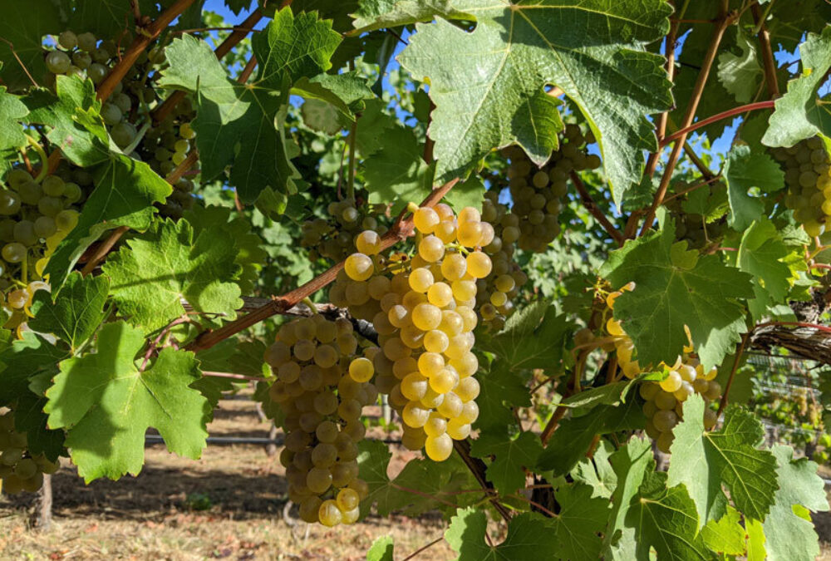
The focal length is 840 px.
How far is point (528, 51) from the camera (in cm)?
48.3
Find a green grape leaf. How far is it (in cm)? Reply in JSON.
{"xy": [253, 103], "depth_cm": 53.0}
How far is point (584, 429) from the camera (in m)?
0.63
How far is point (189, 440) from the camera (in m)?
0.50
